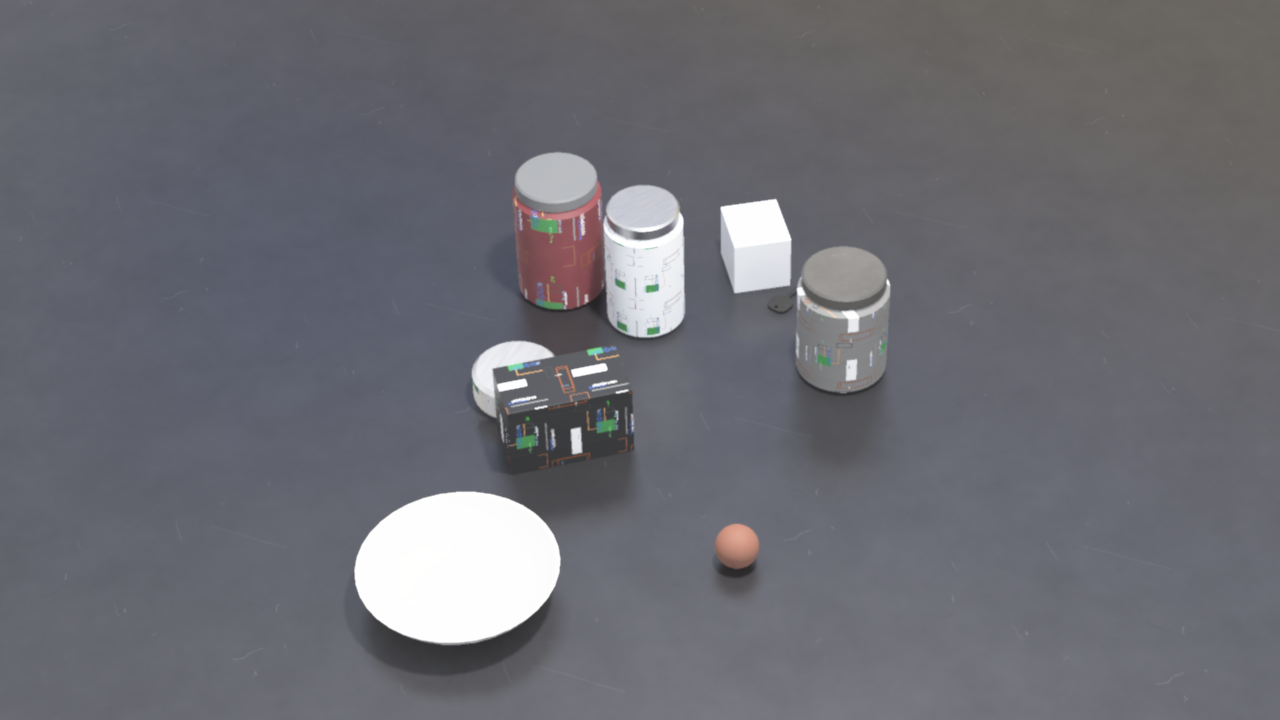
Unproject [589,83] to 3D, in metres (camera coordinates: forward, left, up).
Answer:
(2.781, 0.057, 0.313)

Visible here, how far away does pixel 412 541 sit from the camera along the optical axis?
7.326 feet

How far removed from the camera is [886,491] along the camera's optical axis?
2.288 metres

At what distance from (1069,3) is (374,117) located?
32.39 inches

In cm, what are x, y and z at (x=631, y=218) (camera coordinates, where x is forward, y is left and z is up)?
(237.3, 0.8, 13.7)

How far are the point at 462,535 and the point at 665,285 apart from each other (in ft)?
1.124

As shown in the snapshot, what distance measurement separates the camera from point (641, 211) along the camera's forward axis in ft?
7.811

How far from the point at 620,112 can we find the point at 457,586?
0.730 meters

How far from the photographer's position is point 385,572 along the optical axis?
86.83 inches

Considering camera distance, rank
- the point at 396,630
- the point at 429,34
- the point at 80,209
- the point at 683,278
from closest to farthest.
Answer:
the point at 396,630
the point at 683,278
the point at 80,209
the point at 429,34

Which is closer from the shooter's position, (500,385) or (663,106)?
(500,385)

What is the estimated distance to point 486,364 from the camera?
238.0cm

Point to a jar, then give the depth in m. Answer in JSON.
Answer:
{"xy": [842, 319], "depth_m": 2.319}

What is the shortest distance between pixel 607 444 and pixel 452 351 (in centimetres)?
21.9

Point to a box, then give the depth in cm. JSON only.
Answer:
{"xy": [563, 409], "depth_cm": 227.8}

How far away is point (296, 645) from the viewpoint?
7.102 feet

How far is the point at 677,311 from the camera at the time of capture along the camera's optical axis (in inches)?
96.35

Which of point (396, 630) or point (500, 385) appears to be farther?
point (500, 385)

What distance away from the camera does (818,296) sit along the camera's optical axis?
2317 millimetres
